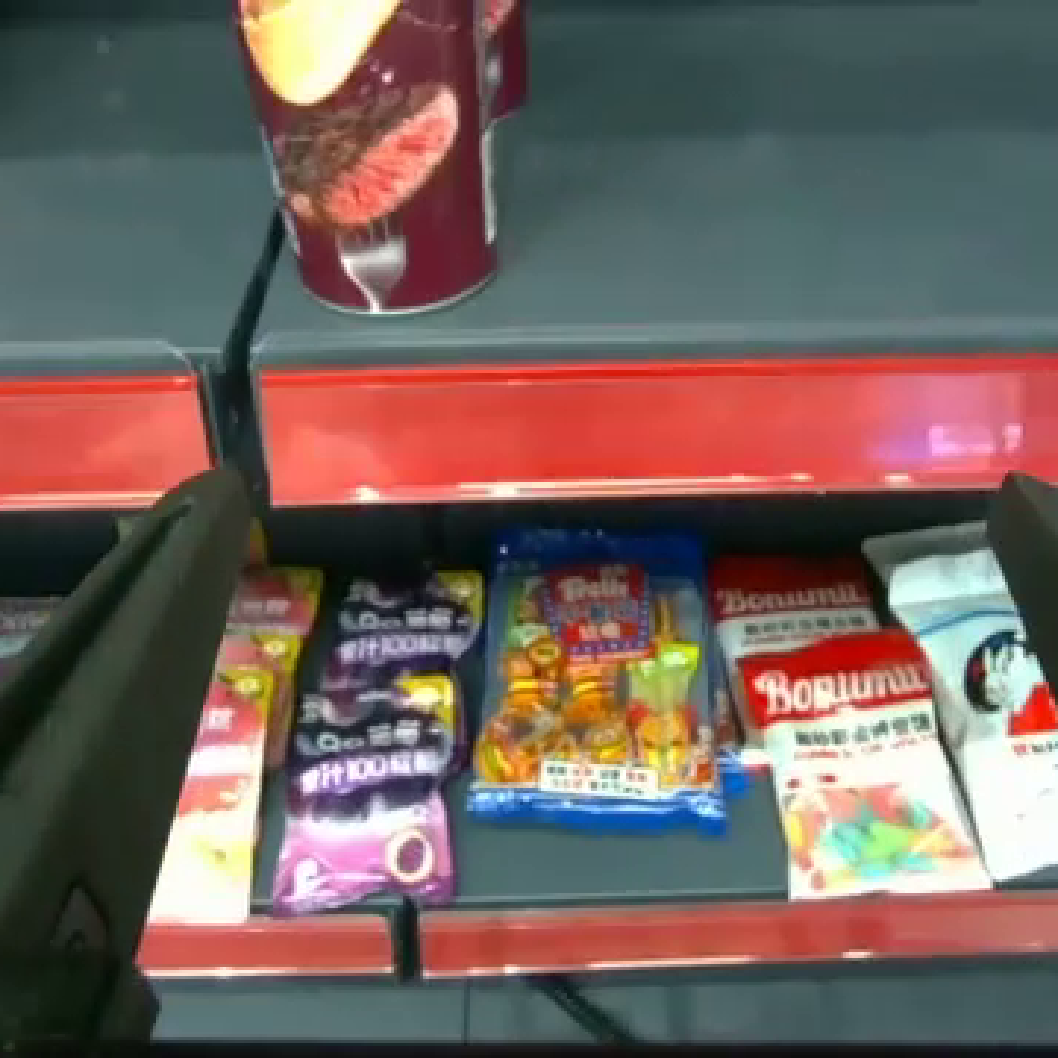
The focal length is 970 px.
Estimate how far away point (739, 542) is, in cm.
75.8
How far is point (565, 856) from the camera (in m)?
0.587
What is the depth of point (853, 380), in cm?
27.6
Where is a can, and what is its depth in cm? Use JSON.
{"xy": [362, 63], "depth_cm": 24.2}
